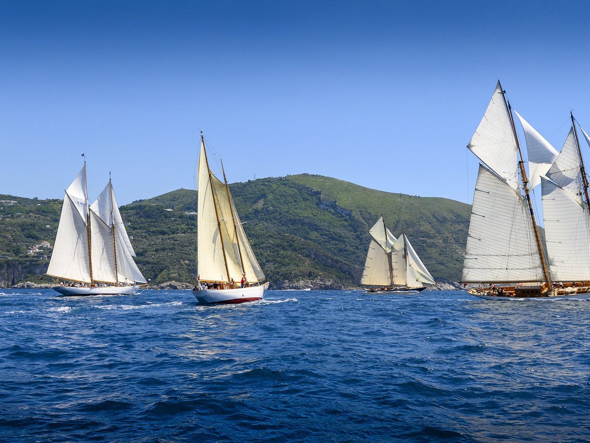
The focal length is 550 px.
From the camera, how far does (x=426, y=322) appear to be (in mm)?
36663

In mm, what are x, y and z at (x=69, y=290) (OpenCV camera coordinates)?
(-31796, 9809, 79993)

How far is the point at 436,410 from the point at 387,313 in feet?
114

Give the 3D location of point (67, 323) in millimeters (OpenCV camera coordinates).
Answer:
(-15893, 7155, 39652)

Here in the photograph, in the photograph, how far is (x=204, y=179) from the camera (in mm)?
53801

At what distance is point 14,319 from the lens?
43.0 m

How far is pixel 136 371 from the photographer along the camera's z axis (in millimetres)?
19175

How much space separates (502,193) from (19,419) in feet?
166

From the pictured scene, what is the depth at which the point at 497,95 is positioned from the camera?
55.0 meters

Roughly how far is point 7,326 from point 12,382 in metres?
21.3

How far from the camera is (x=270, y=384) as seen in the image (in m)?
16.9

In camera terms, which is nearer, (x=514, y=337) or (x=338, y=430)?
(x=338, y=430)

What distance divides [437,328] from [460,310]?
18.4 m

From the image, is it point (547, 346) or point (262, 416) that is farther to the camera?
point (547, 346)

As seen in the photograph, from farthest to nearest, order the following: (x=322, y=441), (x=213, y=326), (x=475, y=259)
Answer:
(x=475, y=259), (x=213, y=326), (x=322, y=441)

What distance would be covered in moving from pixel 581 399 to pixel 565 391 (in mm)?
956

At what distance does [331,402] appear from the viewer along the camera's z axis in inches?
570

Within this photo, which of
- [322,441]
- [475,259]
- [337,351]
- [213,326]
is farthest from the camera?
[475,259]

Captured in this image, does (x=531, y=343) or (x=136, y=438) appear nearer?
(x=136, y=438)

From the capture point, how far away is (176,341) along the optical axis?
28.0 m

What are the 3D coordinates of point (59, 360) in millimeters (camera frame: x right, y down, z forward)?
(-9258, 5453, 22264)

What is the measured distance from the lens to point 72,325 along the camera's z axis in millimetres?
38077

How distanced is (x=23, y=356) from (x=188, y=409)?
497 inches
